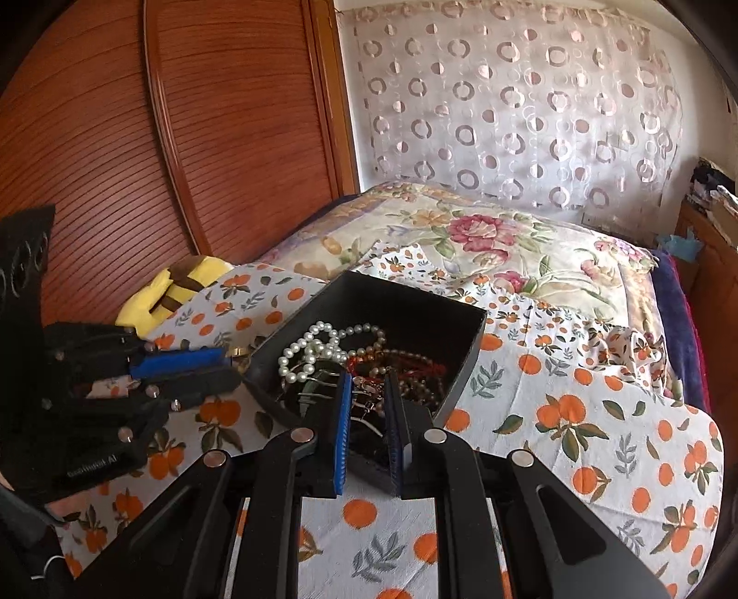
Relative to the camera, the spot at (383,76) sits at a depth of 1.52 m.
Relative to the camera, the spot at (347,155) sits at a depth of 1.98 m.
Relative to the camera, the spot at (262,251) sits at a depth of 1.02 m.
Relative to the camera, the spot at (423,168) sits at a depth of 1.88 m.
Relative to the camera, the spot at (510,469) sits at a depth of 0.06 m.
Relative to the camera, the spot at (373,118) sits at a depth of 1.80 m.
